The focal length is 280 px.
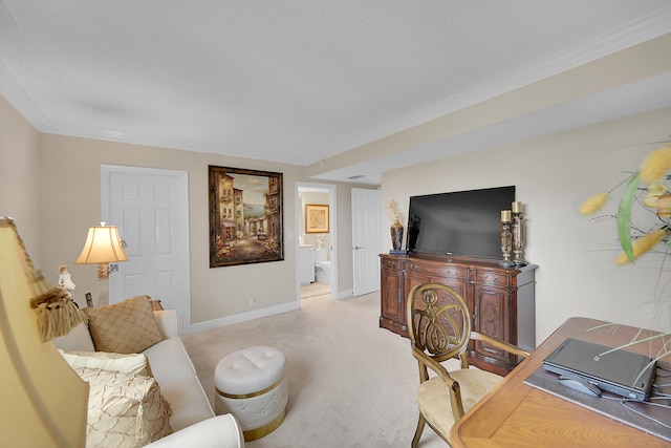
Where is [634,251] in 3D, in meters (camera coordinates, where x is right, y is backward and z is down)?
(0.61, -0.56, 0.06)

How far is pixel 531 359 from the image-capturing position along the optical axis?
4.15 ft

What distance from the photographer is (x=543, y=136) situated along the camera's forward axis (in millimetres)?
2617

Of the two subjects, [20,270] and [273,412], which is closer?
[20,270]

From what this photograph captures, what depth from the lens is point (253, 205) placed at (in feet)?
13.6

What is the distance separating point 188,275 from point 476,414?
11.8 feet

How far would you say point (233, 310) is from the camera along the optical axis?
3.97m

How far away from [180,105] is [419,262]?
286 centimetres

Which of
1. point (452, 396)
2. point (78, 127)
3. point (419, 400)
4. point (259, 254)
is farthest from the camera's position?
point (259, 254)

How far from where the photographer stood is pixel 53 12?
1.43m

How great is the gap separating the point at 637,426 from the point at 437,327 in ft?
3.29

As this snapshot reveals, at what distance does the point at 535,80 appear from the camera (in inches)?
78.8

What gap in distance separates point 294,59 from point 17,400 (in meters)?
2.02

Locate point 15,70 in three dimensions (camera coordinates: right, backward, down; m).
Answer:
(-2.19, -1.90, -1.05)

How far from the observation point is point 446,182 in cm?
343

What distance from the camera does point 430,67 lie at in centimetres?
197

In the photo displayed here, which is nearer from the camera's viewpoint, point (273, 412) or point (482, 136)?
point (273, 412)

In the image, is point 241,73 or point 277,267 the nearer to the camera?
point 241,73

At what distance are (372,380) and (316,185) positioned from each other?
10.6ft

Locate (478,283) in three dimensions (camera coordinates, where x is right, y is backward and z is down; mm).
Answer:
(1362, -2648, 569)

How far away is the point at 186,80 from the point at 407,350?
324 cm

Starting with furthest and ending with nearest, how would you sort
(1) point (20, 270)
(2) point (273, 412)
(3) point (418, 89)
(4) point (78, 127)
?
1. (4) point (78, 127)
2. (3) point (418, 89)
3. (2) point (273, 412)
4. (1) point (20, 270)

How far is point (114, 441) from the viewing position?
965mm
